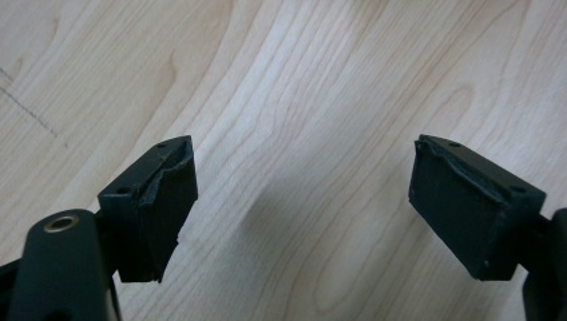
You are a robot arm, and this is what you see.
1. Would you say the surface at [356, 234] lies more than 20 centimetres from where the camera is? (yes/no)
no
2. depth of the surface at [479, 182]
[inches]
Approximately 2.8 inches.
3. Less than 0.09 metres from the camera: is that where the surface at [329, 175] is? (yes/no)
no
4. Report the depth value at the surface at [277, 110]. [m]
Somewhere near 0.133 metres.
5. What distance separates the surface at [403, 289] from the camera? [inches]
About 3.9 inches from the camera.
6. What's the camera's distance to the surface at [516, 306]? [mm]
Estimated at 91 millimetres.
